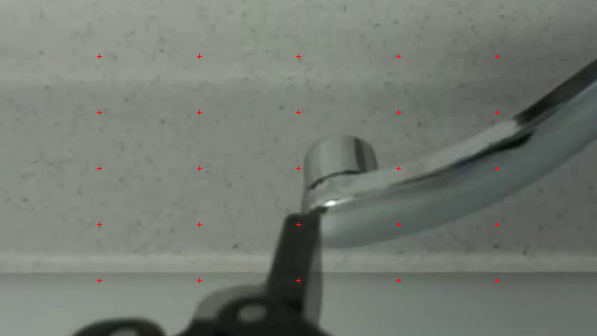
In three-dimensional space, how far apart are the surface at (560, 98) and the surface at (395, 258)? Roughly 12.7 centimetres
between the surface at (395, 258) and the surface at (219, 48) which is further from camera The surface at (219, 48)
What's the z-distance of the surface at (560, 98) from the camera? Roughly 19.4 centimetres
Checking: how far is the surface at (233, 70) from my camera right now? Roughly 36.3 centimetres
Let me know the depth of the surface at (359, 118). Roughly 34.6 centimetres
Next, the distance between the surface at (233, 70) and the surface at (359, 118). Roughly 6.7 centimetres
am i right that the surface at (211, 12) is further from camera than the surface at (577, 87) Yes
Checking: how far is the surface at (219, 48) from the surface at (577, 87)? Roughly 19.7 centimetres
